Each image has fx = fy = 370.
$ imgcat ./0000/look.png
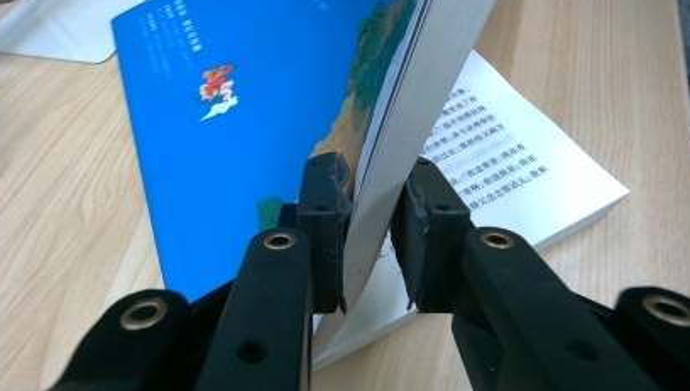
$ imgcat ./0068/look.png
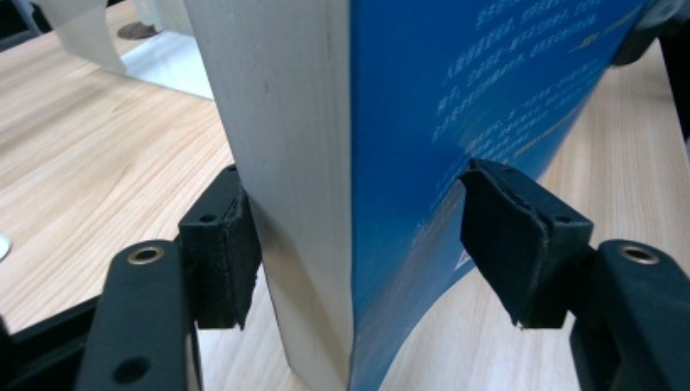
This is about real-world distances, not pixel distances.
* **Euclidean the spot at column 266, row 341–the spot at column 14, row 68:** 14.4 inches
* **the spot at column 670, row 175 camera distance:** 10.0 inches
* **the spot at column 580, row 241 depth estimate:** 2.8 inches
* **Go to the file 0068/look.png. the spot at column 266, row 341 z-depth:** 6.8 inches
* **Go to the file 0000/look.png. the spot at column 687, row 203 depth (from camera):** 6.0 inches
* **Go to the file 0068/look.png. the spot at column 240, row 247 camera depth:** 3.2 inches
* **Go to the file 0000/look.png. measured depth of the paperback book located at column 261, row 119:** 7.2 inches
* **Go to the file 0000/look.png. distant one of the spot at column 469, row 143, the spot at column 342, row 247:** the spot at column 469, row 143
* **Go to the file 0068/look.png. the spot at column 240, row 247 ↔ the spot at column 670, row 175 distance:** 12.0 inches
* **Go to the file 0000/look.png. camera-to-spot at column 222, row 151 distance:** 7.1 inches
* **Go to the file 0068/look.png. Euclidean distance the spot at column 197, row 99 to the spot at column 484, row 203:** 11.1 inches
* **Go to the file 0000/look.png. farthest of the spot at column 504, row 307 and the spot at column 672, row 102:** the spot at column 672, row 102
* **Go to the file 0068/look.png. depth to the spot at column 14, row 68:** 13.2 inches
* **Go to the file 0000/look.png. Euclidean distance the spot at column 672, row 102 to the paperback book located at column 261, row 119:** 8.0 inches
